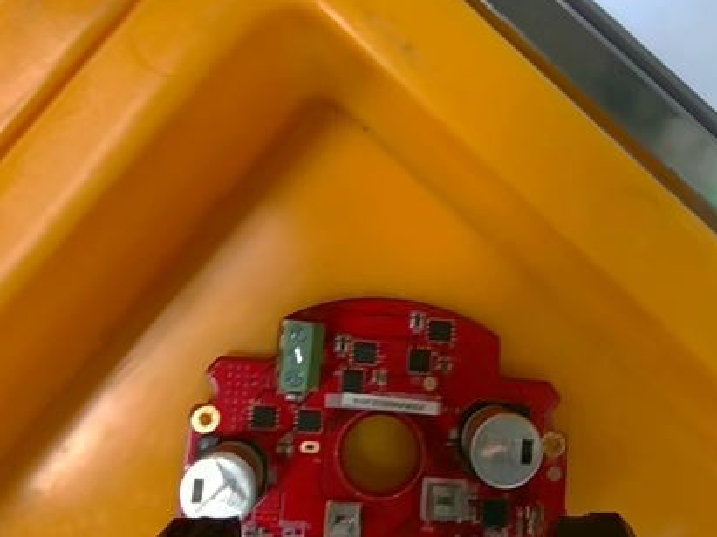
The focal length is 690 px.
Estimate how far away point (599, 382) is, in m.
0.173
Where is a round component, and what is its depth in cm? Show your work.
Location: (501, 448)
Endpoints: (502, 408), (502, 489)
Size in the image = 489 − 408 = 81 px
True size ≈ 1.7 cm
Depth = focal length × true size ÷ size in the image = 690 × 1.7 ÷ 81 = 14.5 cm
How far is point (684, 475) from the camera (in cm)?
17.5
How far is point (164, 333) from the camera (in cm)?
16.7
